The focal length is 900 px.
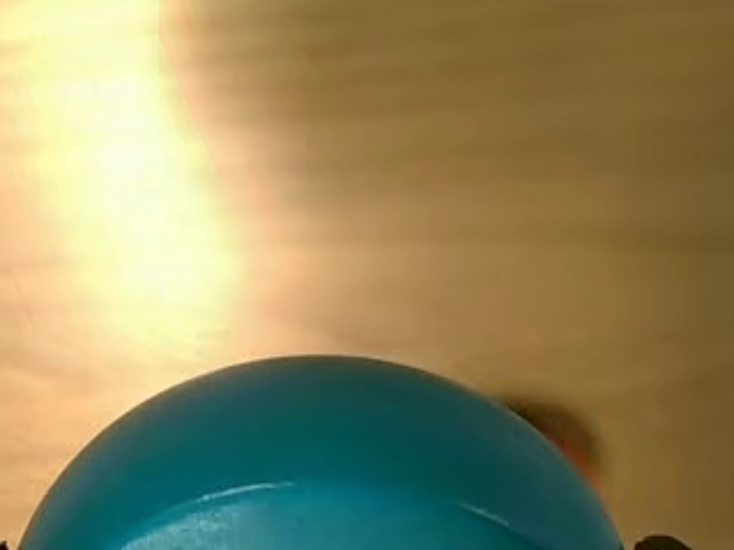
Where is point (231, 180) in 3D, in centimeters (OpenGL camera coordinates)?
(-2.8, 1.9, -18.1)

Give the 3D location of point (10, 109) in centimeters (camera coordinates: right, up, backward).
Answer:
(-6.9, 3.2, -17.1)

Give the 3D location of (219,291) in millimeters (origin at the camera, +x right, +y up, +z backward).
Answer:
(-32, -3, -192)

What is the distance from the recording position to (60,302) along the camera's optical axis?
19.1 cm

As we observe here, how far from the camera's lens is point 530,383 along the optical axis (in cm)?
20.9

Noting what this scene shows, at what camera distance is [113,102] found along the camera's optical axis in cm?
17.2

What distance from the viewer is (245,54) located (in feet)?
0.556

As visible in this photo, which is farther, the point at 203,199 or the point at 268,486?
the point at 203,199

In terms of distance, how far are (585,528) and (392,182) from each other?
0.371ft

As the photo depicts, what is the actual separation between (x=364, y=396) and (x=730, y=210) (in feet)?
0.457

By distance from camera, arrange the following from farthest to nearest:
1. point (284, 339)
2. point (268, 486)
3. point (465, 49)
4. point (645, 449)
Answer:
point (645, 449), point (284, 339), point (465, 49), point (268, 486)

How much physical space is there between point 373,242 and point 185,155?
4.3 centimetres

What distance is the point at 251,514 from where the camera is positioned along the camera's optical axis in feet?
0.229

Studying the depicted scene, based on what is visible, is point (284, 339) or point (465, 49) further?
point (284, 339)

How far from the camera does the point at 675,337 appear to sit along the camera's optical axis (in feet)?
0.675

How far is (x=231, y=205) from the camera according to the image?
0.602 feet

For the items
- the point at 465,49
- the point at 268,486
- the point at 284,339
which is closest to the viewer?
the point at 268,486

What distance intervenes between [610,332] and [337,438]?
0.468 ft

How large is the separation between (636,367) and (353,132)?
8.6 cm

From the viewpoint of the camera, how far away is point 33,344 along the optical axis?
0.195 m

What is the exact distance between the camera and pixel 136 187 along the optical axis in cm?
18.0

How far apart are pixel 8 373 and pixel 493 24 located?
0.128 meters
